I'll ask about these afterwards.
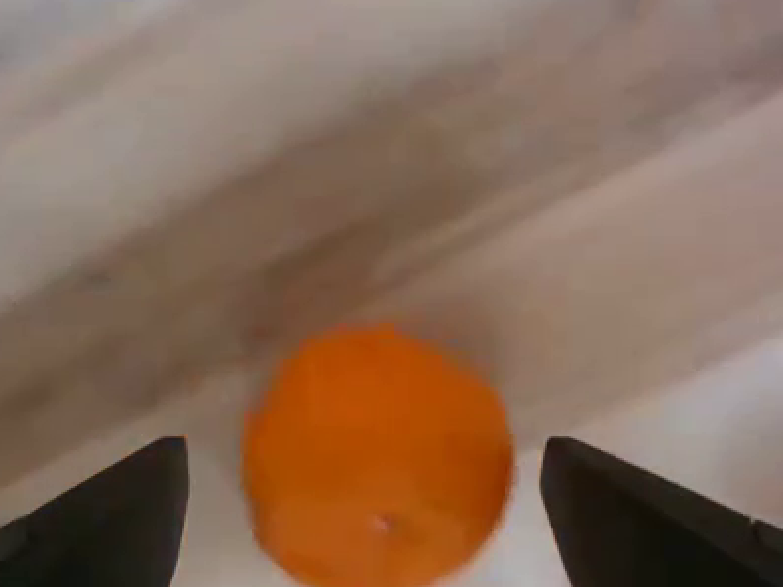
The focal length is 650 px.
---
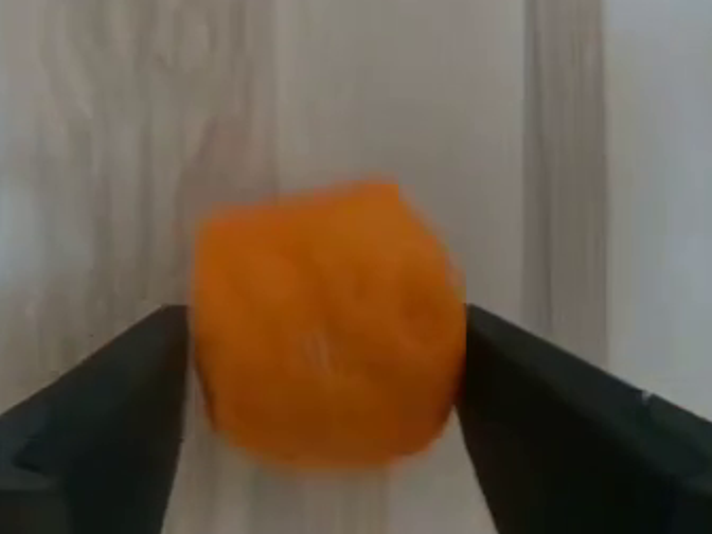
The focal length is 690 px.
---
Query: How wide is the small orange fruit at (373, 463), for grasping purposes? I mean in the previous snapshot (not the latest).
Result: roughly 4.0 centimeters
